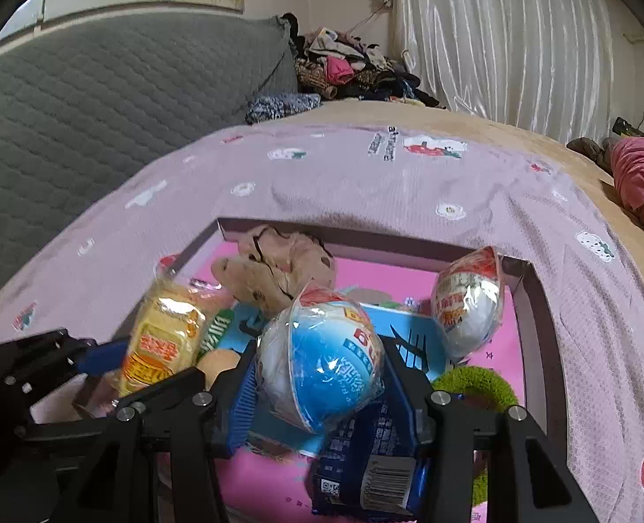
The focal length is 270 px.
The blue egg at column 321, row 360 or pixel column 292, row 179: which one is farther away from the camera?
pixel column 292, row 179
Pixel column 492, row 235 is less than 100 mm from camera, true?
no
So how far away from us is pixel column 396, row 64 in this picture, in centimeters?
around 171.0 cm
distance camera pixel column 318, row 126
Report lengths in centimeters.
around 64.3 cm
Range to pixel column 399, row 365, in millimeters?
around 90 mm
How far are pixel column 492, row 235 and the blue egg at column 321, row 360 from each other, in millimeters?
around 250 mm
